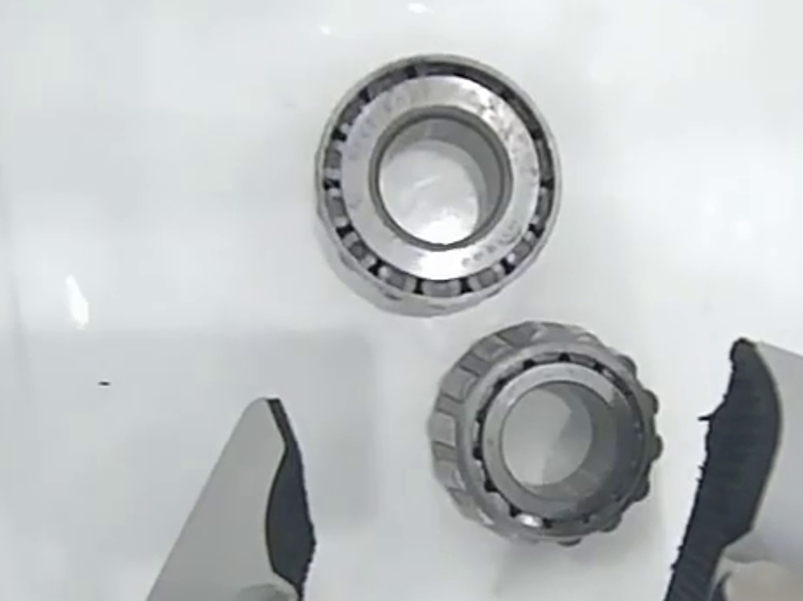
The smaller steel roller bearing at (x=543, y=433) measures 0.038 m across.
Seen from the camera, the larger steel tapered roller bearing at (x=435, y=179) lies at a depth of 0.137 m.
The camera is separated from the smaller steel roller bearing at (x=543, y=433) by 0.145 m.
